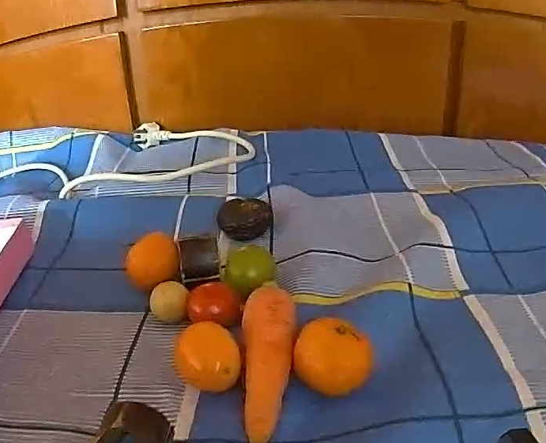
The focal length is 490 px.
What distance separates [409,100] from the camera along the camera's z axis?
56.4cm

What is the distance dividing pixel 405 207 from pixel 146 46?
1.151ft

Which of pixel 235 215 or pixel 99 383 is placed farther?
pixel 235 215

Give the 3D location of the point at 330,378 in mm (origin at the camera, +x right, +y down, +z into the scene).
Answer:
(27, 74, 220)

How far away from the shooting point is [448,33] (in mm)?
523

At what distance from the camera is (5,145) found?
554 mm

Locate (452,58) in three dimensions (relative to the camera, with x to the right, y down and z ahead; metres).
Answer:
(0.209, -0.203, 0.537)

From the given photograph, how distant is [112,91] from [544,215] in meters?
0.489

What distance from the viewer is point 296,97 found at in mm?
565

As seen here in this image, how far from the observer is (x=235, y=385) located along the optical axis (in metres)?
0.236

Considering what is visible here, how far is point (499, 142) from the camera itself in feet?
1.752

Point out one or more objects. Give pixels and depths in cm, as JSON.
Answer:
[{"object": "green fruit", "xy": [250, 268], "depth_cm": 29.6}, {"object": "carrot", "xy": [268, 358], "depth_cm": 22.7}, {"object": "red tomato", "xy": [213, 300], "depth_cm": 27.6}]

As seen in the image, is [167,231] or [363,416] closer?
[363,416]

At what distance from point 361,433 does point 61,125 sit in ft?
1.744

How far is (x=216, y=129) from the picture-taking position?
1.805 feet

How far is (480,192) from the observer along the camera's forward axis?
42.3 cm

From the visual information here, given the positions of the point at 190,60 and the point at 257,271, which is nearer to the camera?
the point at 257,271

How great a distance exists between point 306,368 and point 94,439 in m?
0.110
